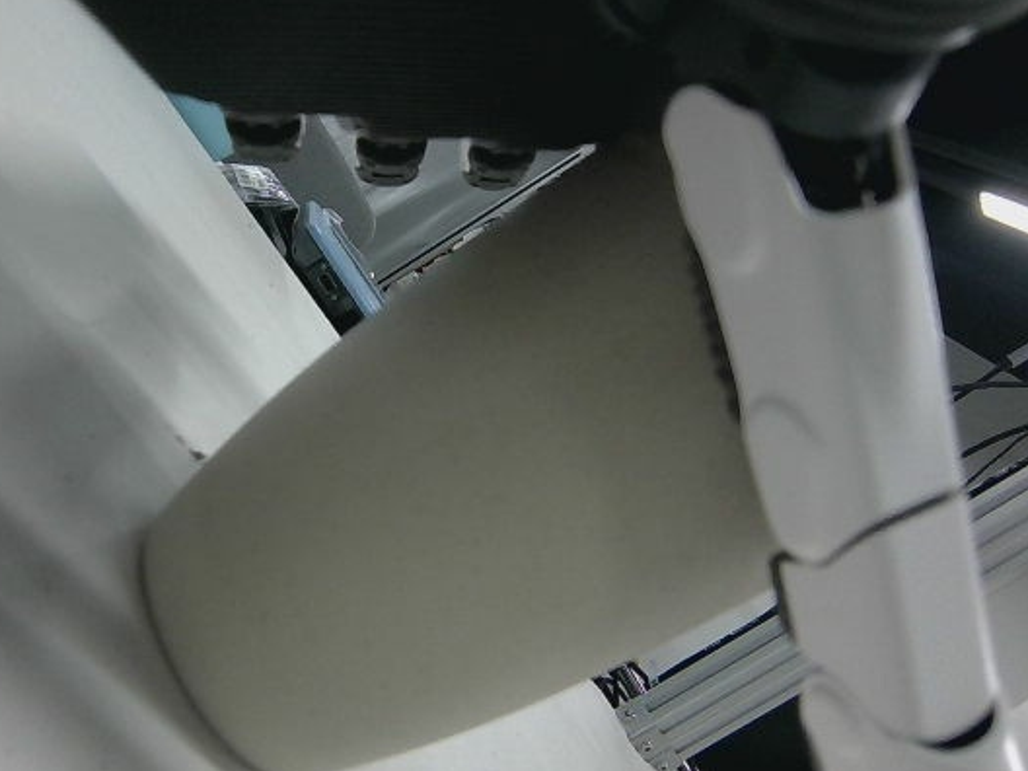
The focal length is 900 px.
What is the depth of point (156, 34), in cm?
8.4
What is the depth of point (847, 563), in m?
0.09
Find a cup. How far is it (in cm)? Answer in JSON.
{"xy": [466, 538], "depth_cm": 11.4}
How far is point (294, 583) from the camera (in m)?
0.12
